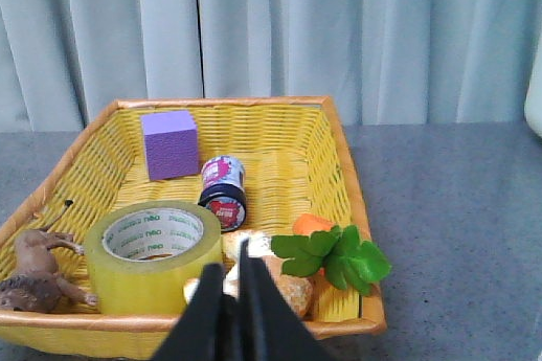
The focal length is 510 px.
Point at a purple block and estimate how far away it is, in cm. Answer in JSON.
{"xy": [170, 142], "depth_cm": 58.2}
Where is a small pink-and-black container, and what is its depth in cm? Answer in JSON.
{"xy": [225, 193], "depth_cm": 49.1}
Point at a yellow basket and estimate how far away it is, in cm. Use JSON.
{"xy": [345, 182], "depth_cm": 45.6}
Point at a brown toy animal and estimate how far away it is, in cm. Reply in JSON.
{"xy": [29, 276], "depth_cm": 37.8}
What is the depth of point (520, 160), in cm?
64.9
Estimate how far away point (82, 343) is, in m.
0.35
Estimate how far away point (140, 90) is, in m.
0.80
